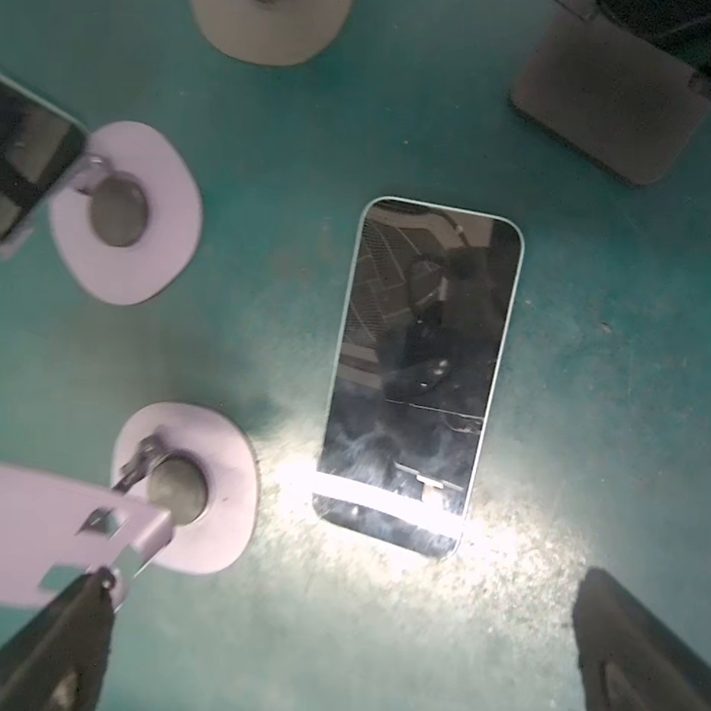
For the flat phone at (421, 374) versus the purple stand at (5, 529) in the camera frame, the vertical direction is up.
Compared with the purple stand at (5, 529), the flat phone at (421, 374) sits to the right in the photo.
